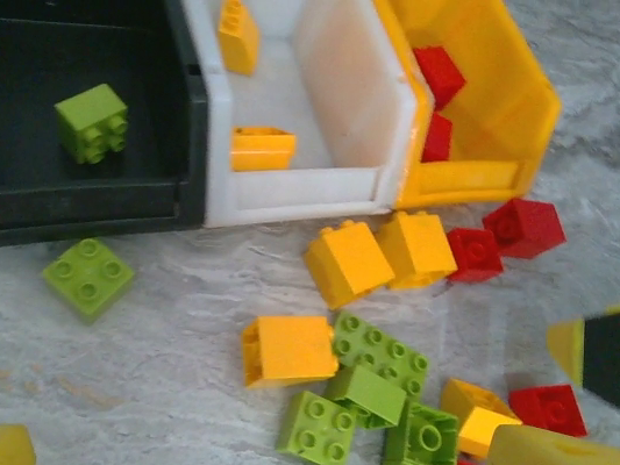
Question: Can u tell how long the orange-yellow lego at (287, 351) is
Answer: 1.9 inches

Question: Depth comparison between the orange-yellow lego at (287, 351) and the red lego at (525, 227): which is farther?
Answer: the red lego

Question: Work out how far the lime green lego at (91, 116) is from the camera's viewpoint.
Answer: 9.5 inches

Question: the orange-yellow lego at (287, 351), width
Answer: 1.3 inches

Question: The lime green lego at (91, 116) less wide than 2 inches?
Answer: yes

